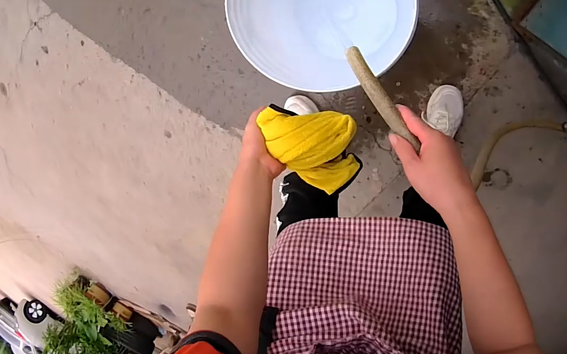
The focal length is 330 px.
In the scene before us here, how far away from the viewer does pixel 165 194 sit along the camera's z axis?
4.531 ft

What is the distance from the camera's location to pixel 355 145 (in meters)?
0.97

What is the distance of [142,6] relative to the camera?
0.88m

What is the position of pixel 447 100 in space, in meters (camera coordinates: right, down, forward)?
(0.414, -0.200, 0.731)

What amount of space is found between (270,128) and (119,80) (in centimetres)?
92.4

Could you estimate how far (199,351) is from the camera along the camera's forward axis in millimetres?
238

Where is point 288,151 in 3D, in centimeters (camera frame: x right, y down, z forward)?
(0.7, -3.5, 44.1)

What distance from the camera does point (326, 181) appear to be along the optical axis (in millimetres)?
478

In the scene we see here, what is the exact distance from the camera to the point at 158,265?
6.083 ft

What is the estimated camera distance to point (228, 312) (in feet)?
1.04

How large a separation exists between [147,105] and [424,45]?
0.95 metres

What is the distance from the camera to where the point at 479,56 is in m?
0.69

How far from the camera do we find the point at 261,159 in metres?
0.45

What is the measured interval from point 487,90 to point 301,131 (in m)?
0.63

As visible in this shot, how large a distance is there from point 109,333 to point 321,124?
3589 millimetres

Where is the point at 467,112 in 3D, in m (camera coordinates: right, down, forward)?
(0.510, -0.185, 0.785)

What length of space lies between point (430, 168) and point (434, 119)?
54.2 cm
